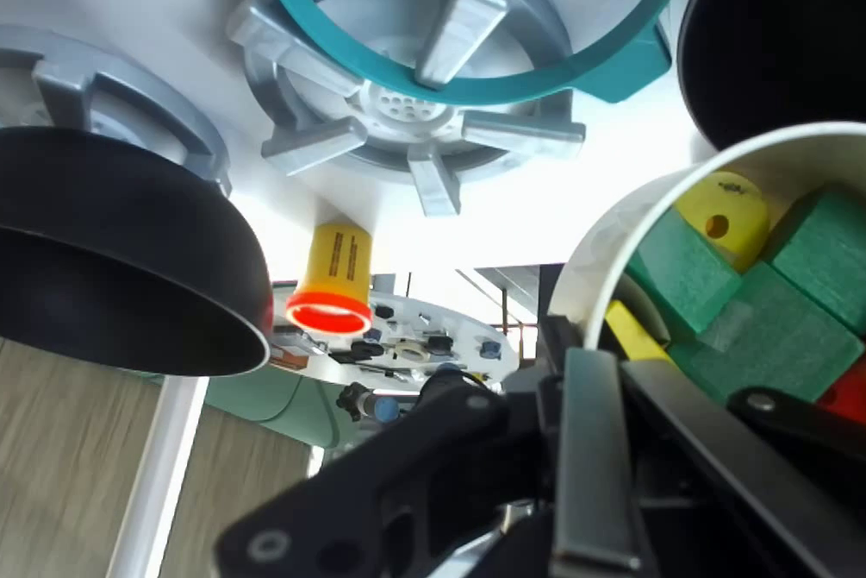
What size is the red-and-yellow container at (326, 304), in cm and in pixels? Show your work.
True size ≈ 6.8 cm
Edge pixels: (329, 223), (329, 332)
Apparent size = 332 − 223 = 109 px
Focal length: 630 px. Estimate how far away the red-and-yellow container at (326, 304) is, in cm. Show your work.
Depth = focal length × true size / apparent size = 630 × 6.8 / 109 = 39.3 cm
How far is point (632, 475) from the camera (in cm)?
9.1
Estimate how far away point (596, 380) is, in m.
0.121
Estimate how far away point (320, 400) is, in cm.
298.7
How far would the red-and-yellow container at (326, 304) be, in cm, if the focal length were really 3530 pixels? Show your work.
Depth = focal length × true size / apparent size = 3530 × 6.8 / 109 = 220.2 cm
